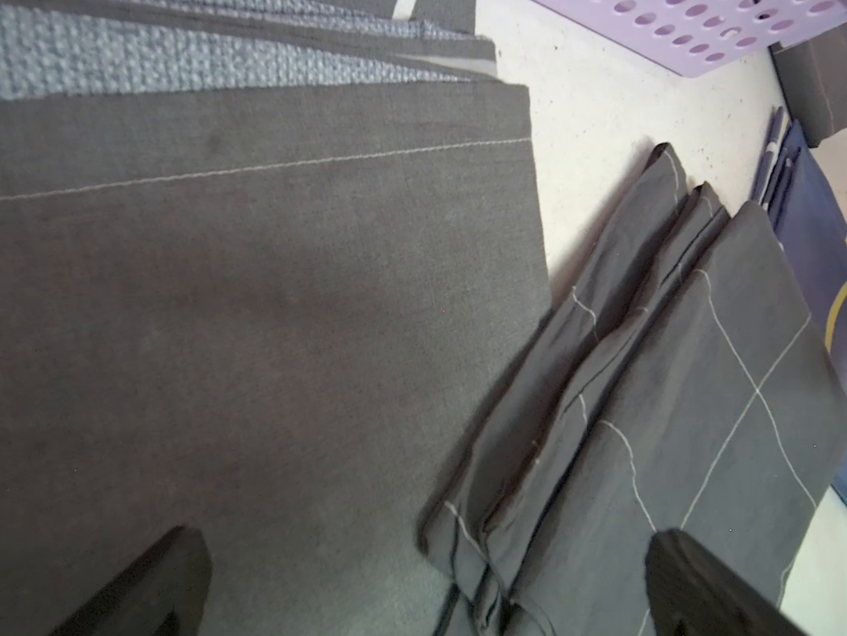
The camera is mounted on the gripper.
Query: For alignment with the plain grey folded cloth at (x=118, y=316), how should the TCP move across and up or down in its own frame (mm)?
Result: 76 millimetres to the left, 30 millimetres up.
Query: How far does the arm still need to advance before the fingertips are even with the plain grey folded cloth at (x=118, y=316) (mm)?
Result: 39 millimetres.
